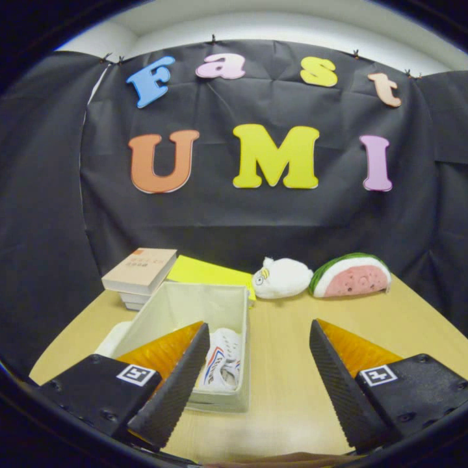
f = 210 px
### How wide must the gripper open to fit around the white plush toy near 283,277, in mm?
179 mm

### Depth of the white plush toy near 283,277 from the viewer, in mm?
604 mm

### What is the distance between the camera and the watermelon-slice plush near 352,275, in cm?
60.9 cm

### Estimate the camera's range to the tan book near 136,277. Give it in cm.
48.7 cm

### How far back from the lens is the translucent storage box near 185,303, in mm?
426 mm

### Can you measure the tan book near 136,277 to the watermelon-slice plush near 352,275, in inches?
25.2 in

